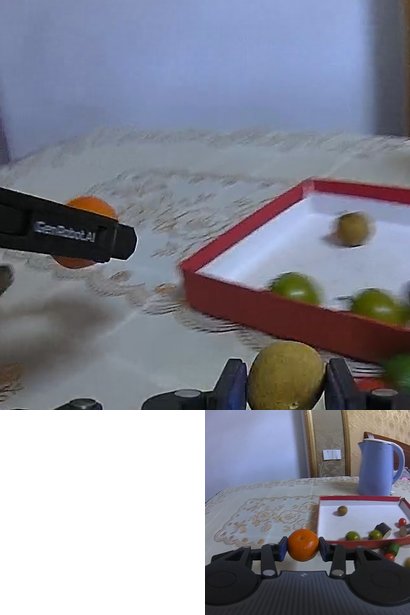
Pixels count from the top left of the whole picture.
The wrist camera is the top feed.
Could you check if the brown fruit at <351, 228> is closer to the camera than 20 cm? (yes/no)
No
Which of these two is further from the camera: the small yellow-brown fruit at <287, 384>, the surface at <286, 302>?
The surface at <286, 302>
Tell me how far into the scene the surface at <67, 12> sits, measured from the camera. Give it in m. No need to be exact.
1.30 m
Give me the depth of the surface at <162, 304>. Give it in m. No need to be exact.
0.34 m
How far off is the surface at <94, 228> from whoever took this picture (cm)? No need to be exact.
18 cm
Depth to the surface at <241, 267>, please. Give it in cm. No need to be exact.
37 cm
